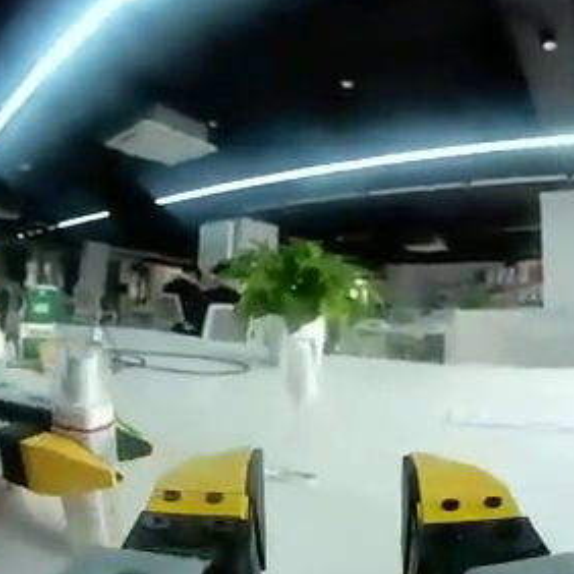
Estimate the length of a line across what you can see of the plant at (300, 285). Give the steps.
True span ≈ 19.4 cm
Opposite edges: (296, 240), (305, 323)
Span in pixels = sqrt((305 - 296)^2 + (323 - 240)^2) = 83 px
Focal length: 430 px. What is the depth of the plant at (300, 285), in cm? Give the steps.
Depth = focal length * true span / span in pixels = 430 * 19.4 / 83 = 100.5 cm
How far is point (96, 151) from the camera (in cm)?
402.7
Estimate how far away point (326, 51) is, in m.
2.88
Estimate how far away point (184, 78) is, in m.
3.12
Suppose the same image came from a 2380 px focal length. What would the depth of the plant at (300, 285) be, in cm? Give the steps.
Depth = focal length * true span / span in pixels = 2380 * 19.4 / 83 = 556.3 cm
